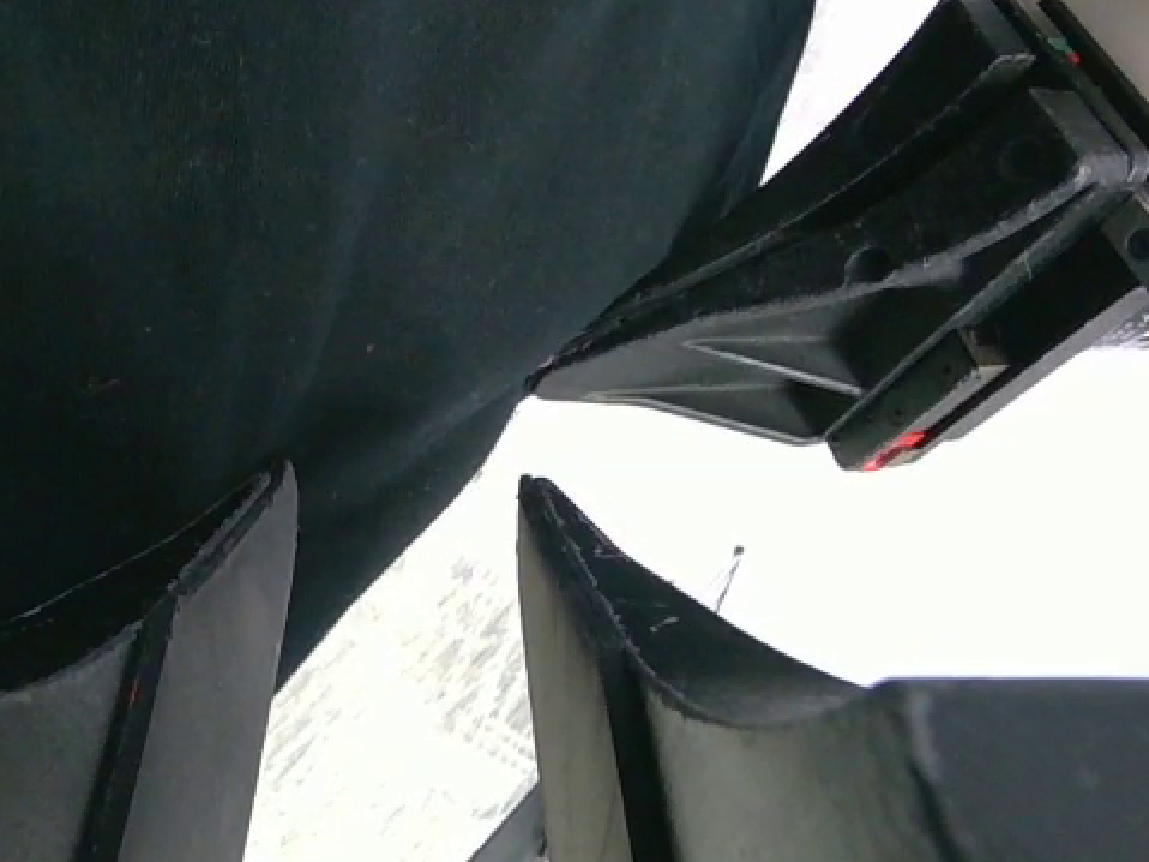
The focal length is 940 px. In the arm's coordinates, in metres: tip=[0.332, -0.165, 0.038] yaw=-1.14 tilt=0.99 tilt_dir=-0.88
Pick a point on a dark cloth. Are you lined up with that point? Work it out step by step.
Dark cloth: at (145, 147)
Going straight down, the gripper lands at: (275, 428)
Error right in the picture ≈ -0.016 m
Error up in the picture ≈ 0.057 m
Picture right, in the arm's axes = (cos(yaw), sin(yaw)) = (cos(-1.14), sin(-1.14)) = (0.418, -0.909)
Picture up, in the arm's axes = (-sin(yaw), cos(yaw)) = (0.909, 0.418)
Move = error right × picture right + error up × picture up = -0.016 × (0.418, -0.909) + 0.057 × (0.909, 0.418) = (0.045, 0.038) m
New position = tip + move = (0.332, -0.165) + (0.045, 0.038) = (0.377, -0.127) m
Distance to move = √(0.045² + 0.038²) = 0.059 m
Lined up (within 0.02 m)? 0.059 ≥ 0.02, so no
